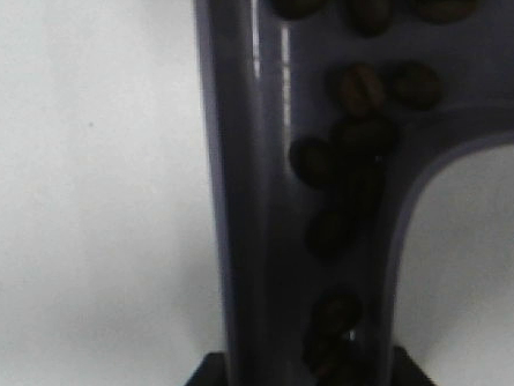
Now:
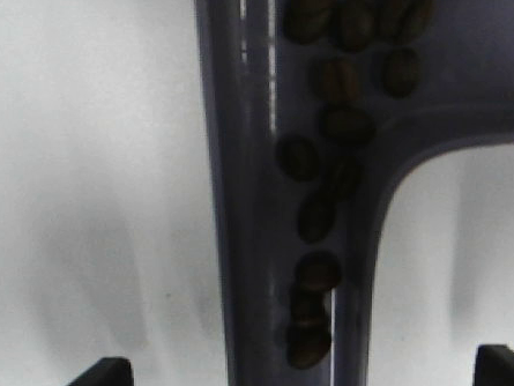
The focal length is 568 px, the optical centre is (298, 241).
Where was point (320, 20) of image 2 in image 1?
moved
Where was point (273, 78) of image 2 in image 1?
moved
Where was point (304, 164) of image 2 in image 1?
moved
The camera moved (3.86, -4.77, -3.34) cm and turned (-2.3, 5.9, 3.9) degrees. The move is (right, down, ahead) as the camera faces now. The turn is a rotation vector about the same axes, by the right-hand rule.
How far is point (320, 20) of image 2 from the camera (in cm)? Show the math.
Same point in image 1: it moved, so can't triangulate
Estimated depth ≈ 10.5 cm
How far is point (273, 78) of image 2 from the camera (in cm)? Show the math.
Same point in image 1: it moved, so can't triangulate
Estimated depth ≈ 11.2 cm
